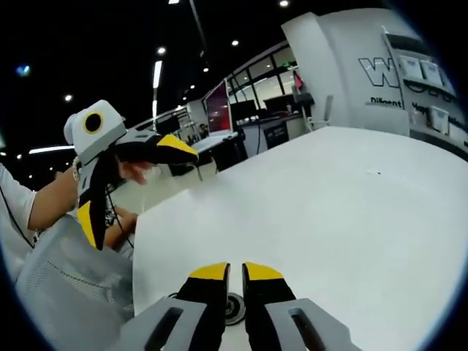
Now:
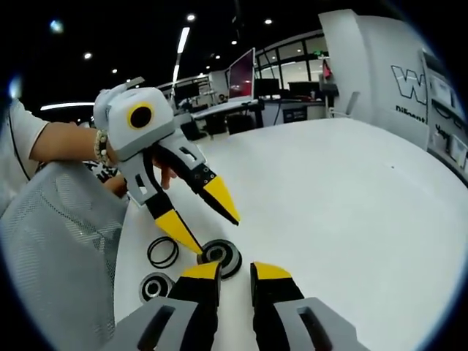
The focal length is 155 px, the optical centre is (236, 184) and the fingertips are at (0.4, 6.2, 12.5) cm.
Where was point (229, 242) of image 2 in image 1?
[236, 295]
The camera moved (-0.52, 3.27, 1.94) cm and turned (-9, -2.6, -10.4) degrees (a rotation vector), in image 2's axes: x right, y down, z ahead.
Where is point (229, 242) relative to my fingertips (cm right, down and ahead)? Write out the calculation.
In image 1: (236, 295)
Lens distortion: too large to triangulate
Depth: about 14.8 cm
Right of the camera: about -0.7 cm
Down from the camera: about 5.8 cm
Offset = (right, down, depth) - fingertips = (-0.7, 5.8, 14.8) - (0.4, 6.2, 12.5) = (-1.1, -0.4, 2.3) cm
Would the fingertips close on that exact spot? no
